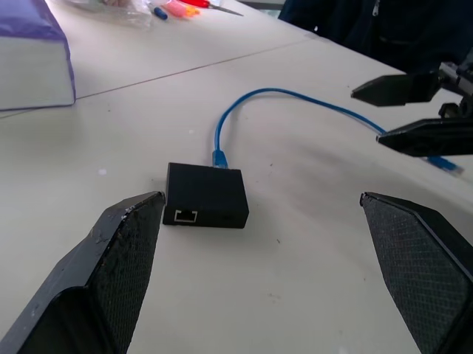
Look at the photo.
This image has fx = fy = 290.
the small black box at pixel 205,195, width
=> 2.1 inches
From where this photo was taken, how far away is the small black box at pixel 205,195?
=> 7.6 inches
